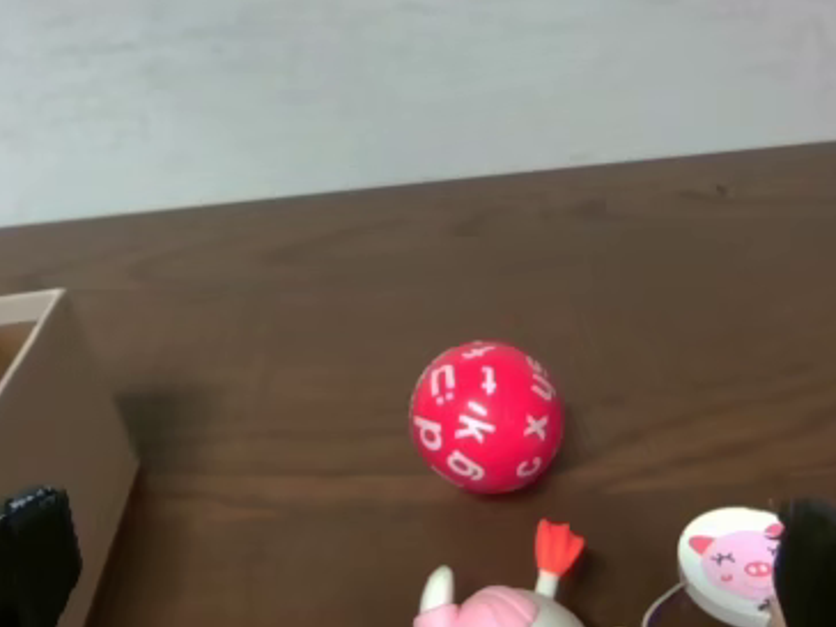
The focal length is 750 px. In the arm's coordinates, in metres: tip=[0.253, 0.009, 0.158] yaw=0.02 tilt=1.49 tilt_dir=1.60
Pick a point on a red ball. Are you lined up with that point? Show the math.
Red ball: pixel (485, 405)
Spot straight below the gripper: below the image
Gap right in the image: about 0.007 m
Gap up in the image: about 0.160 m
Image right, in the arm's axes = (cos(yaw), sin(yaw)) = (cos(0.02), sin(0.02)) = (1.000, 0.020)
Image up, in the arm's axes = (-sin(yaw), cos(yaw)) = (-0.020, 1.000)
Move = gap right * image right + gap up * image up = 0.007 * (1.000, 0.020) + 0.160 * (-0.020, 1.000) = (0.004, 0.160) m
Target = tip + move = (0.253, 0.009) + (0.004, 0.160) = (0.257, 0.169) m
Length of the move = sqrt(0.004^2 + 0.160^2) = 0.160 m
Lined up (within 0.02 m)? 0.160 >= 0.02, so no
